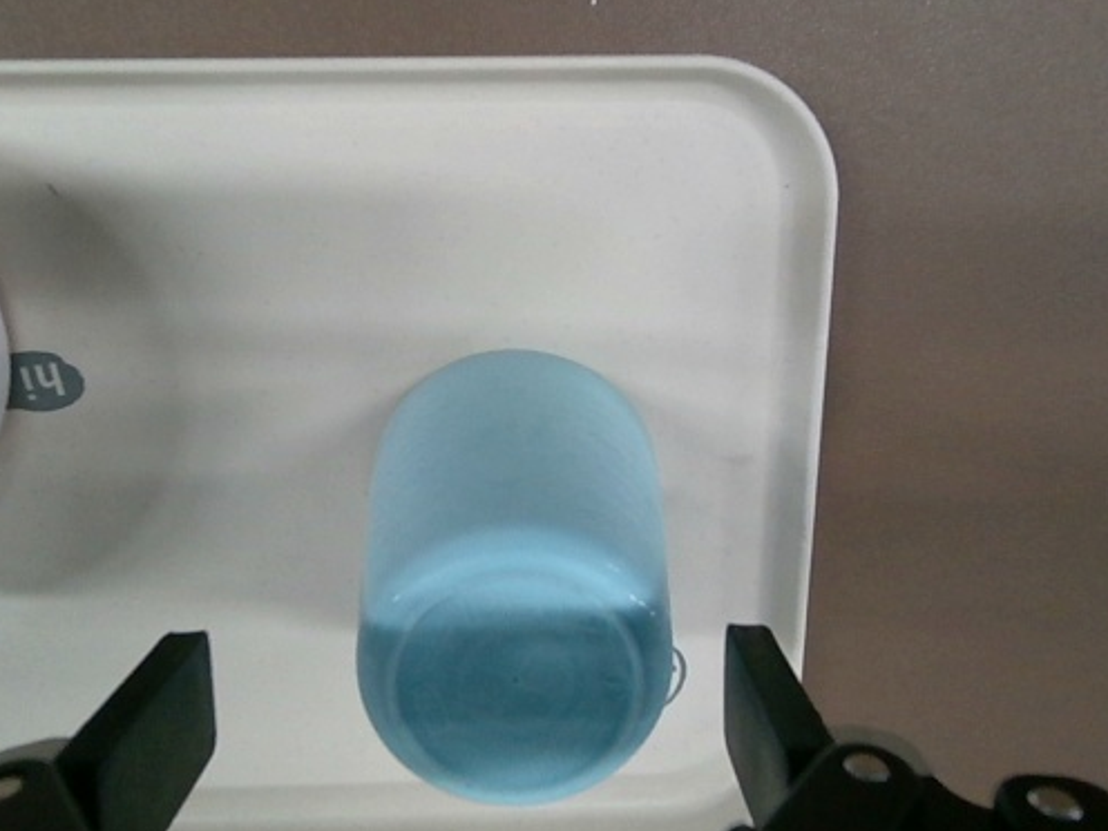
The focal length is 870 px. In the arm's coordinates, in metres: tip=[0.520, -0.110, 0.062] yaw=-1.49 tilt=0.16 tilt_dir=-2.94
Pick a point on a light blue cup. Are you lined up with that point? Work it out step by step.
Light blue cup: at (512, 644)
Spot straight below the gripper: (473, 645)
Offset right in the picture ~ 0.007 m
Offset up in the picture ~ 0.013 m
Picture right, in the arm's axes = (cos(yaw), sin(yaw)) = (cos(-1.49), sin(-1.49)) = (0.081, -0.997)
Picture up, in the arm's axes = (-sin(yaw), cos(yaw)) = (0.997, 0.081)
Move = offset right * picture right + offset up * picture up = 0.007 * (0.081, -0.997) + 0.013 * (0.997, 0.081) = (0.014, -0.006) m
New position = tip + move = (0.520, -0.110) + (0.014, -0.006) = (0.534, -0.116) m
Length of the move = sqrt(0.014**2 + (-0.006)**2) = 0.015 m
Lined up (within 0.02 m)? 0.015 < 0.02, so yes
